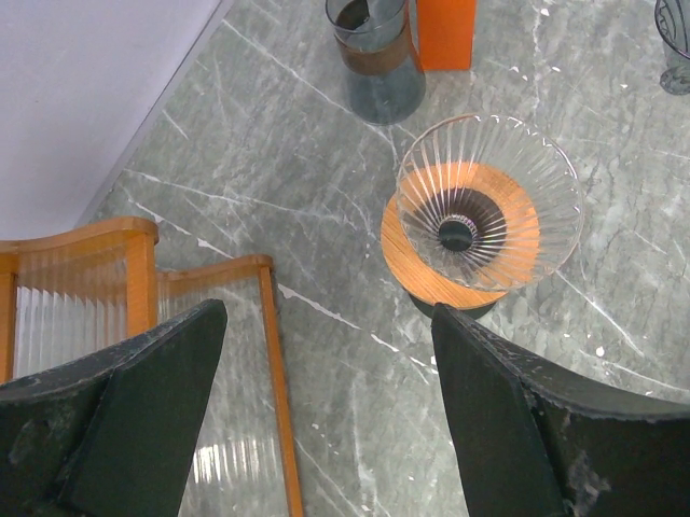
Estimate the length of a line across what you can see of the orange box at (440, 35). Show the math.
Physical size ~ 5.3 cm
Edge pixels: (418, 35), (472, 35)
Size in the image = 472 - 418 = 54 px
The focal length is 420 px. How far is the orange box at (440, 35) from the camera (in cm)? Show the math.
Distance from the camera = focal length * physical size / size in the image = 420 * 5.3 / 54 = 41.2 cm
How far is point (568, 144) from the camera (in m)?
0.417
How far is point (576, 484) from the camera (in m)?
0.066
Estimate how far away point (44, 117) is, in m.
0.469
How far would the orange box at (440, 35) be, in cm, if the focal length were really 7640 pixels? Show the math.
Distance from the camera = focal length * physical size / size in the image = 7640 * 5.3 / 54 = 749.9 cm
